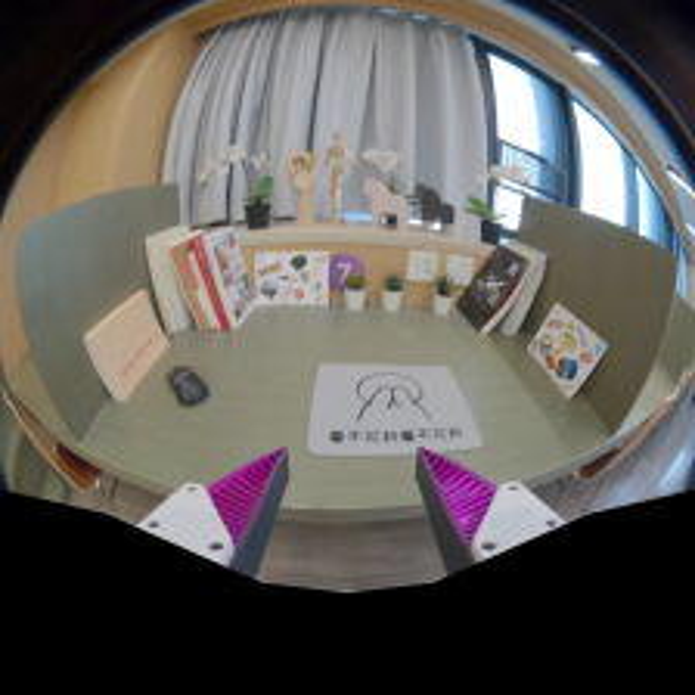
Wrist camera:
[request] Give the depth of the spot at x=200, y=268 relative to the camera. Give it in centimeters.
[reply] Roughly 53.8 centimeters.
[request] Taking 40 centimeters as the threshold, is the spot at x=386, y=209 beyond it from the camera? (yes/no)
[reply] Yes
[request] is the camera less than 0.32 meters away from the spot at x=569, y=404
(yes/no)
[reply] No
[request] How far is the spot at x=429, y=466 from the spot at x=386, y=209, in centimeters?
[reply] Close to 75.2 centimeters.
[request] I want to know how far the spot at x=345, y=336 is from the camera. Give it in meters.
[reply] It's 0.611 meters away.
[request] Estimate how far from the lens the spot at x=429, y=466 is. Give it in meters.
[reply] Looks like 0.124 meters.
